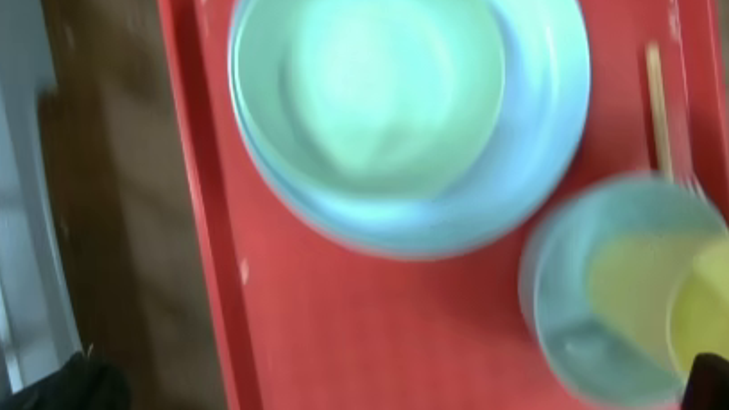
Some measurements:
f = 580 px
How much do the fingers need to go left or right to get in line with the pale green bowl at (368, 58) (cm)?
Left by 2.0 centimeters
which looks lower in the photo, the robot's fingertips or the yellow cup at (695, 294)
The robot's fingertips
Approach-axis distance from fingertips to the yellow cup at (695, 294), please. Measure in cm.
About 14.0 centimeters
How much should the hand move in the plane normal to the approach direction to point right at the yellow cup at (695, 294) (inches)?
Right by 5.1 inches, down by 3.5 inches
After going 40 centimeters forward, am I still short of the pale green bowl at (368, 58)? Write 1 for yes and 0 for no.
0
